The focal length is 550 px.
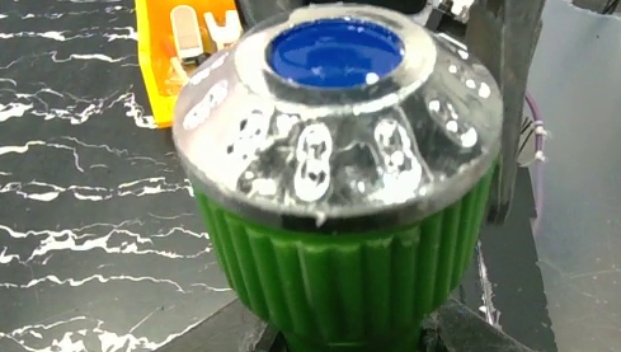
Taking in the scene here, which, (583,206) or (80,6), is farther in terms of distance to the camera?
(80,6)

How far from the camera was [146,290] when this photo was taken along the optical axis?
48.4 cm

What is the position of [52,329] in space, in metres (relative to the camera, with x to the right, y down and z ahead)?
(-0.211, 0.127, 0.464)

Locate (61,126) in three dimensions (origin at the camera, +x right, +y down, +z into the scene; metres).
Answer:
(-0.259, -0.051, 0.601)

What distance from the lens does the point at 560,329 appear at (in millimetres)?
453

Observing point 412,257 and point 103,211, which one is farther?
point 103,211

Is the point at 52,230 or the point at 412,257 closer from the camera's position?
the point at 412,257

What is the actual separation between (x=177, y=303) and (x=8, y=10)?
1.550ft

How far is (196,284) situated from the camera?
1.597 ft

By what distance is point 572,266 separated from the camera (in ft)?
1.610

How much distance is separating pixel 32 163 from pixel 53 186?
0.040 metres

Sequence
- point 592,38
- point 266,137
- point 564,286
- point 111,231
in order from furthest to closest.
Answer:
point 592,38 → point 111,231 → point 564,286 → point 266,137

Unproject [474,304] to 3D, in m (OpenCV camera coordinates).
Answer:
(0.145, 0.113, 0.469)

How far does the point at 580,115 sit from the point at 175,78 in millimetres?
460

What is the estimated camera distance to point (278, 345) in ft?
0.294

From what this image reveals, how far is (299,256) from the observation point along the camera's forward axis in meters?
0.063

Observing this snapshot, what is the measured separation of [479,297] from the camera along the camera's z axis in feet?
1.551

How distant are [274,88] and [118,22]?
0.709 meters

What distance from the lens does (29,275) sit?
1.623 ft

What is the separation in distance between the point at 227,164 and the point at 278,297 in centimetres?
2.1

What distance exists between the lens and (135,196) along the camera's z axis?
0.546 metres

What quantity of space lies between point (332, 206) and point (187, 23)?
625mm

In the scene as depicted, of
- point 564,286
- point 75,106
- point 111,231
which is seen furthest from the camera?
point 75,106
